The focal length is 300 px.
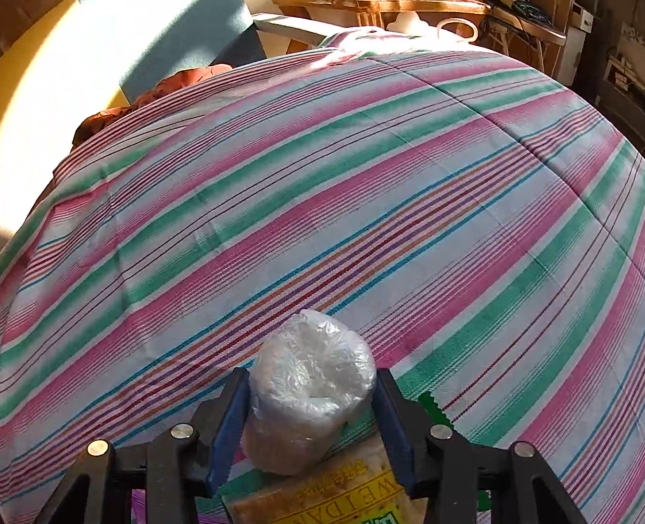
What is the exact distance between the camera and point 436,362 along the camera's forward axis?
12.6cm

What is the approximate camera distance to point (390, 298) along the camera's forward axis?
0.146 metres

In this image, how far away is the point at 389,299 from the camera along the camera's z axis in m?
0.146

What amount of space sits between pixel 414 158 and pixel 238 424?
0.195m

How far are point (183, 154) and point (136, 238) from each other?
0.306 feet

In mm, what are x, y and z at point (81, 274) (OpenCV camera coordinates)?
(-199, 4, 184)

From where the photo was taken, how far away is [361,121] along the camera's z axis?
0.740 feet

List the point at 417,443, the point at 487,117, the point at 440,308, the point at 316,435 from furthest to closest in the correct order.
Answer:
1. the point at 487,117
2. the point at 440,308
3. the point at 316,435
4. the point at 417,443

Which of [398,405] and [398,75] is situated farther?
[398,75]

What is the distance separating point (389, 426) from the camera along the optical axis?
83 millimetres

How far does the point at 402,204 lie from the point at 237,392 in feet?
0.458

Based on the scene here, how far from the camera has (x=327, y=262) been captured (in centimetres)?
16.2

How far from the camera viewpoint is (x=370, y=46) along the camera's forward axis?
0.356 m

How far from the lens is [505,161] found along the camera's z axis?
0.624 feet

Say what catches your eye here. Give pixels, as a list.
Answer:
- wooden side table (379, 3)

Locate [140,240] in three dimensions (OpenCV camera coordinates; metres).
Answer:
(-0.135, -0.020, 0.190)

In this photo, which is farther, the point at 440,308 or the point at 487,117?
the point at 487,117

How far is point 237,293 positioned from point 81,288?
14.6 centimetres
